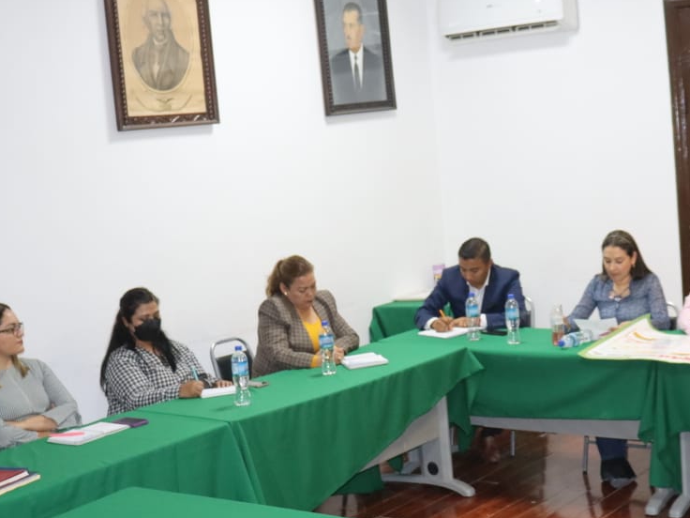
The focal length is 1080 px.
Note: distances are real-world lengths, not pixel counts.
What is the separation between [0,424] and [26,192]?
143 cm

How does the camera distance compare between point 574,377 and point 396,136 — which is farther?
point 396,136

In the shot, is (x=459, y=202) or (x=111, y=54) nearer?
(x=111, y=54)

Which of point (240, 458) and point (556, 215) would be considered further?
point (556, 215)

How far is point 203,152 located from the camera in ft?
20.1

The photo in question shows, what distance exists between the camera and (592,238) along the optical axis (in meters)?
6.98

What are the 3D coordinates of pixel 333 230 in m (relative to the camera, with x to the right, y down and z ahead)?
(-0.07, -0.18, 6.85)

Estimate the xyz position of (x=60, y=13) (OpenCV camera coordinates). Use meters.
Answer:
(-1.39, -1.21, 5.50)

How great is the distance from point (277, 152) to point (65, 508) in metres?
3.28

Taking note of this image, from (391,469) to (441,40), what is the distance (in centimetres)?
326

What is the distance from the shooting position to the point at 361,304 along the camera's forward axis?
7.05 meters

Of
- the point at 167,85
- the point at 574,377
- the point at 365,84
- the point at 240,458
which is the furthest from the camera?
the point at 365,84

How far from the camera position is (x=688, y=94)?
256 inches

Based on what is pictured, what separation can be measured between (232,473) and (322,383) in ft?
2.47

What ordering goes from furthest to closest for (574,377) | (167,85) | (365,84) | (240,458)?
(365,84)
(167,85)
(574,377)
(240,458)

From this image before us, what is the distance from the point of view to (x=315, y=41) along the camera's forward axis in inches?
267

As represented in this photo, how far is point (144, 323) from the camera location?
4.85 meters

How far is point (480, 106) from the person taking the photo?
741cm

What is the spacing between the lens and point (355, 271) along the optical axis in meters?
6.99

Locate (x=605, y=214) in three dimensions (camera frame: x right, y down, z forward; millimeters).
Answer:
(1692, -290, 6913)

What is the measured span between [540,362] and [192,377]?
5.28 feet

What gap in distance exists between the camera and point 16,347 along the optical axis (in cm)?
451

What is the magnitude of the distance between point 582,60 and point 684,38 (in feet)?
2.27
